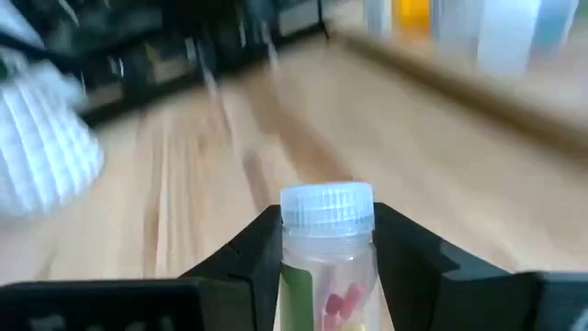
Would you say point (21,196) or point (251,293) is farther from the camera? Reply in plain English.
That would be point (21,196).
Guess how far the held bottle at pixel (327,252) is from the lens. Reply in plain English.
Looks like 0.095 m.
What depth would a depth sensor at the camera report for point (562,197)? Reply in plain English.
Maybe 0.182 m.
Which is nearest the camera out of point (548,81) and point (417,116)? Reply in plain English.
Point (548,81) is closer.
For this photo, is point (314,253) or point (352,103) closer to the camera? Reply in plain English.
It's point (314,253).
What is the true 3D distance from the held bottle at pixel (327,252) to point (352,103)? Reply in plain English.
Best guess: 0.248 m.
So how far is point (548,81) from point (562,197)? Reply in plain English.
Around 0.077 m, point to point.
